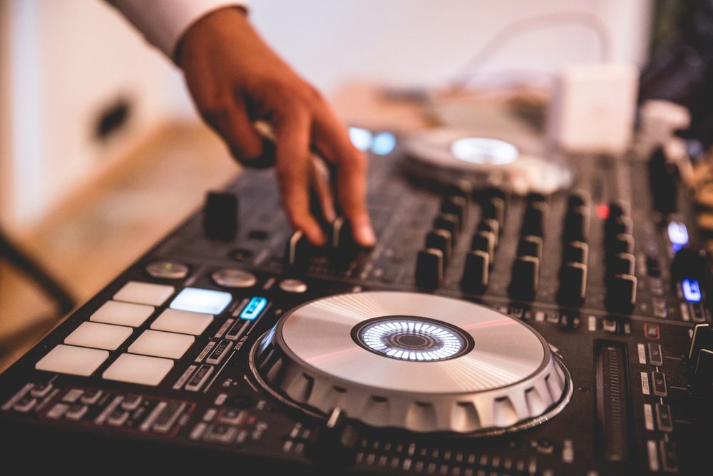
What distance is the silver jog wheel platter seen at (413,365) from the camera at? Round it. 75 cm
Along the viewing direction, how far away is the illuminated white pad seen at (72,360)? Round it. 78 cm
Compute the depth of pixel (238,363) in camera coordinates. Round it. 78 cm
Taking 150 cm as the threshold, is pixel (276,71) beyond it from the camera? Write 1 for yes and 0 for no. 0
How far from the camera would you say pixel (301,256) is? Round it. 94 cm
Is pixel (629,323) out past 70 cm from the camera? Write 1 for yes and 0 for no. 1
